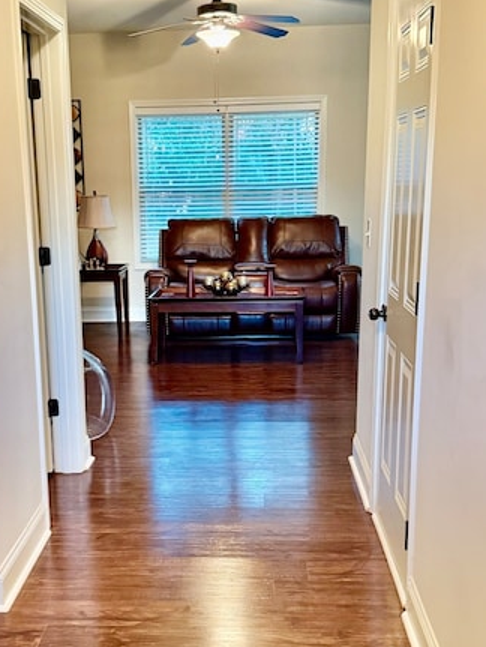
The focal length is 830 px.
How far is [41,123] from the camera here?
3868 millimetres

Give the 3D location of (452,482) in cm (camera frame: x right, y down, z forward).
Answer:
(56, 43, 226)

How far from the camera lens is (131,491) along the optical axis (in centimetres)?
403

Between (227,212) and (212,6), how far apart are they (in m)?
3.03

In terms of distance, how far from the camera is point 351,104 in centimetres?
850

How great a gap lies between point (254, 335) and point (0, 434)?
4.80 m

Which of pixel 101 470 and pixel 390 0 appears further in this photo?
pixel 101 470

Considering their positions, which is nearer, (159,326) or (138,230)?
(159,326)

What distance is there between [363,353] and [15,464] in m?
1.89

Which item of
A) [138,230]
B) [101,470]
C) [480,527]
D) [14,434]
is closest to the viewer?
[480,527]

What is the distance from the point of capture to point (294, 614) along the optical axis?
9.34 feet

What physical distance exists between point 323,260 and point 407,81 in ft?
15.9

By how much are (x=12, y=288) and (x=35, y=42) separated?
4.43ft

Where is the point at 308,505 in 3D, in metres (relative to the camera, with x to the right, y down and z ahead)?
(0.30, 0.85, 3.84)

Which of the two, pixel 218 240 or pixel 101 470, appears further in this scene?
pixel 218 240

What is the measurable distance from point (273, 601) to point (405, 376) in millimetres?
943

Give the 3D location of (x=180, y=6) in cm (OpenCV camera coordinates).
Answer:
(-54, -263, 720)

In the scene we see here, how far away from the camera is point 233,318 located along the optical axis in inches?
296

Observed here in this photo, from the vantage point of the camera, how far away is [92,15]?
749 centimetres

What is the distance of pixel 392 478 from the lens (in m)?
3.29

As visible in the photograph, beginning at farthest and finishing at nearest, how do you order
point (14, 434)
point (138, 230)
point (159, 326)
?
point (138, 230)
point (159, 326)
point (14, 434)

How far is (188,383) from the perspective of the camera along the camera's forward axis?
20.6 ft

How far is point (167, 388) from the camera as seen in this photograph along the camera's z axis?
6112 millimetres
